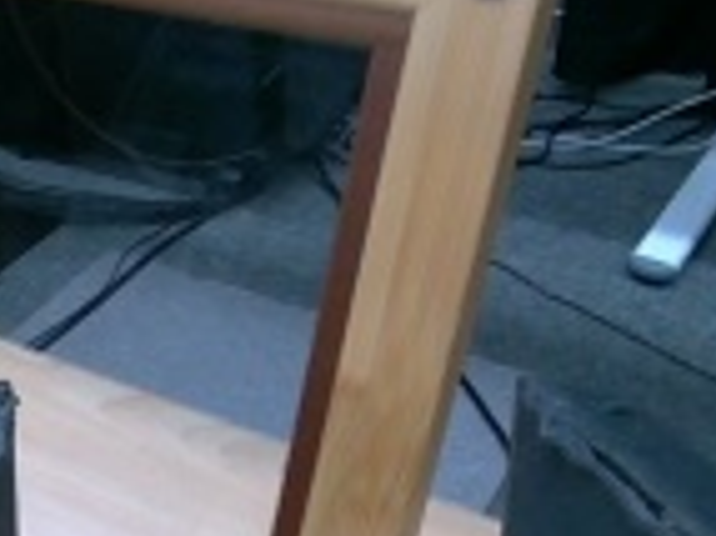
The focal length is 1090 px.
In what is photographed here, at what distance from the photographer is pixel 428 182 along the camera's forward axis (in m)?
0.18

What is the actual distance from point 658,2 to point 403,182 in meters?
1.93

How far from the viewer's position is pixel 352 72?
0.592 ft

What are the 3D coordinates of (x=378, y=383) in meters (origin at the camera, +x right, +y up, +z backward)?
(0.003, -0.019, -0.183)

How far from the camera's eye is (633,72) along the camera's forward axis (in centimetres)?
207.6

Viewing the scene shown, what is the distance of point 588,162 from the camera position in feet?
6.26

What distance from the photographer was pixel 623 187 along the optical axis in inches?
72.54

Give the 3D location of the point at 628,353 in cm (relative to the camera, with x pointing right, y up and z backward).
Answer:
(34.9, -11.7, -151.5)

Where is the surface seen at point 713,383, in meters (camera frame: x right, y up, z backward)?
(0.444, -0.152, -1.471)

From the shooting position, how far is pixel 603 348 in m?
1.52

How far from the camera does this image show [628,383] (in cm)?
146.6

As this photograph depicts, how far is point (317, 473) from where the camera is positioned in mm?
188

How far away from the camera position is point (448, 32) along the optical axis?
17.5cm
